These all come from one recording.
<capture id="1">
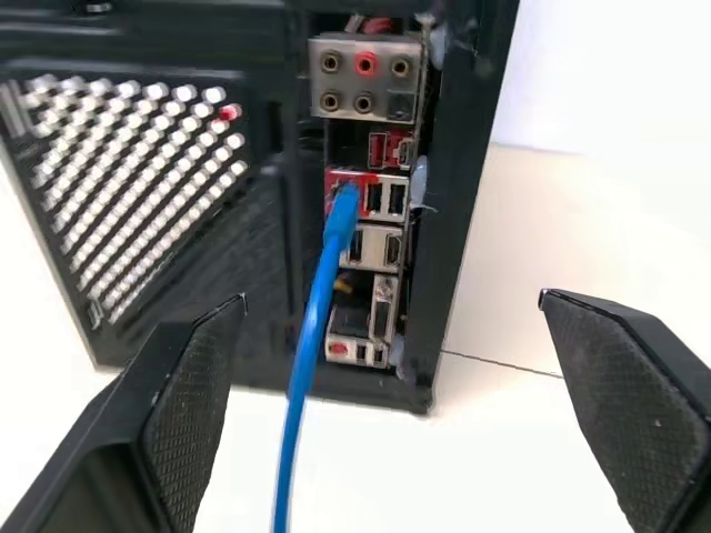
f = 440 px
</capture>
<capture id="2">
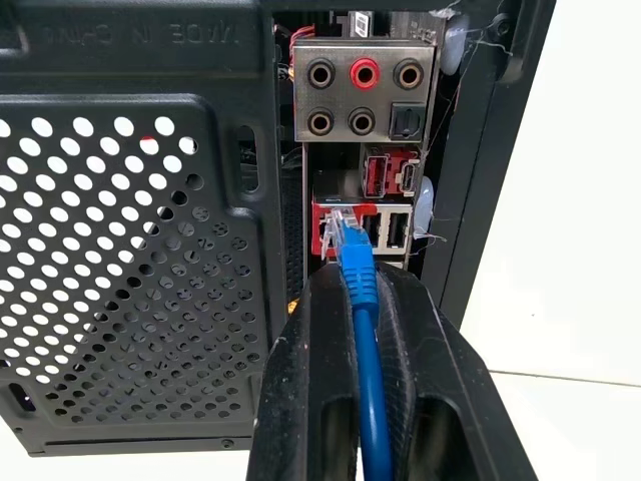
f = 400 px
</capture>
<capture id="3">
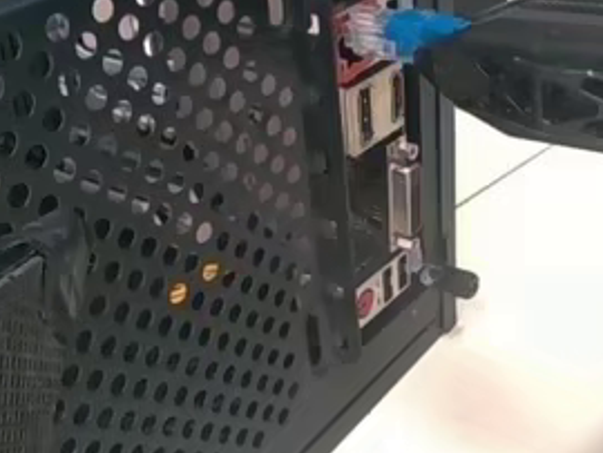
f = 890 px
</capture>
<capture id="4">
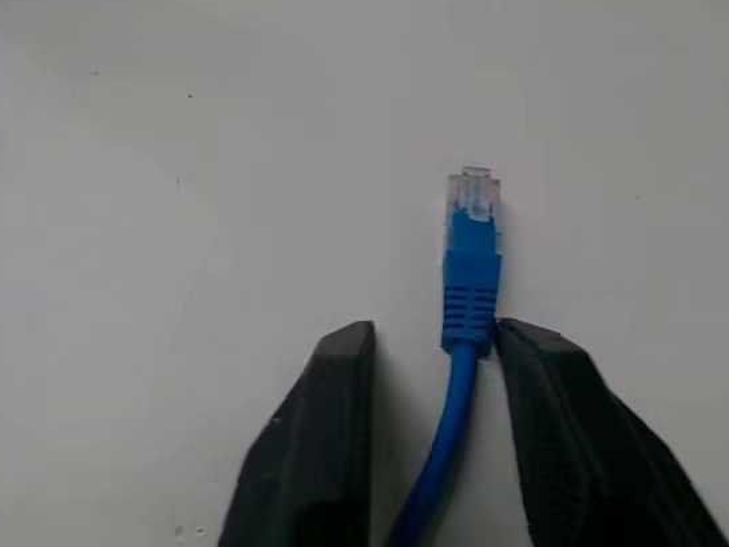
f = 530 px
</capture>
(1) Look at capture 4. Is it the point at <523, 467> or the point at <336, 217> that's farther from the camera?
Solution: The point at <336, 217>
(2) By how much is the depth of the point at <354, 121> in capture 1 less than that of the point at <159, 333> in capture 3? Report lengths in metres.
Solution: 0.038 m
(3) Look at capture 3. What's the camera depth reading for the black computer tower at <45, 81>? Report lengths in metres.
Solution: Approximately 0.157 m
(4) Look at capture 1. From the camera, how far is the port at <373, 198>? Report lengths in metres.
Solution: Approximately 0.177 m
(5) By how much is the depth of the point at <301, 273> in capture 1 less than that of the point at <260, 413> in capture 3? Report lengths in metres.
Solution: 0.041 m
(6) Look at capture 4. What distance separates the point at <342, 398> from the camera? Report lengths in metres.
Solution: Approximately 0.071 m
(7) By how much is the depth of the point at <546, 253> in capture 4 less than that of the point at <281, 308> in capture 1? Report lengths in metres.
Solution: 0.098 m
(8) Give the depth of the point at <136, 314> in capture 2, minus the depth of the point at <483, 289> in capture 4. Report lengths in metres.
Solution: 0.041 m
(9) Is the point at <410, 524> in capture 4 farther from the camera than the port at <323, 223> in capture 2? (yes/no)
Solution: No
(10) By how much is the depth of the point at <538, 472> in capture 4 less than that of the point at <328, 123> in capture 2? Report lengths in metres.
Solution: 0.036 m
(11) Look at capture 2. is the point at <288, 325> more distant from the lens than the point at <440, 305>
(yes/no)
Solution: No
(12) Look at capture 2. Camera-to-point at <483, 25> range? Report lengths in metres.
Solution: Approximately 0.099 m
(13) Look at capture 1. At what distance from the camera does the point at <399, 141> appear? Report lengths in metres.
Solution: Approximately 0.164 m
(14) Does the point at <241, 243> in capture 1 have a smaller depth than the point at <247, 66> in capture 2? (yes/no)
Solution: No
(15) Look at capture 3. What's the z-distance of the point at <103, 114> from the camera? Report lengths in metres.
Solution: Approximately 0.170 m
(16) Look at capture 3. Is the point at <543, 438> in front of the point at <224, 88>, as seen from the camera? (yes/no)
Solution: No
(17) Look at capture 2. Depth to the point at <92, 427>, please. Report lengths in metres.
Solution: Approximately 0.183 m
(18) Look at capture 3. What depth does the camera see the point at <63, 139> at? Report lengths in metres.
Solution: Approximately 0.164 m
